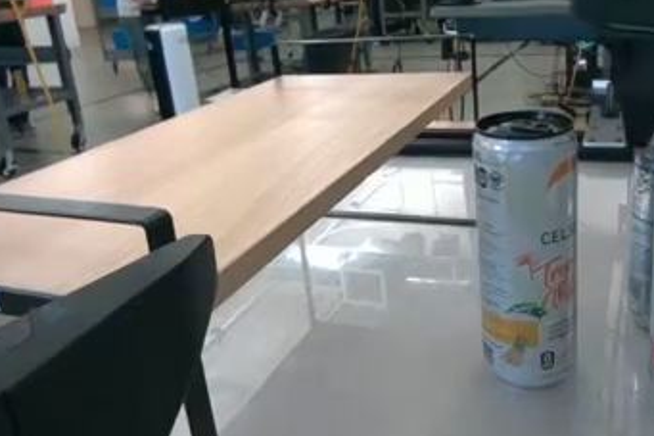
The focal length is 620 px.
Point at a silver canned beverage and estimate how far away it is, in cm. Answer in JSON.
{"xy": [524, 139], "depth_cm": 32.4}
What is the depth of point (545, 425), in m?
0.346
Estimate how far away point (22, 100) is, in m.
3.541
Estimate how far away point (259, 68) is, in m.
4.037
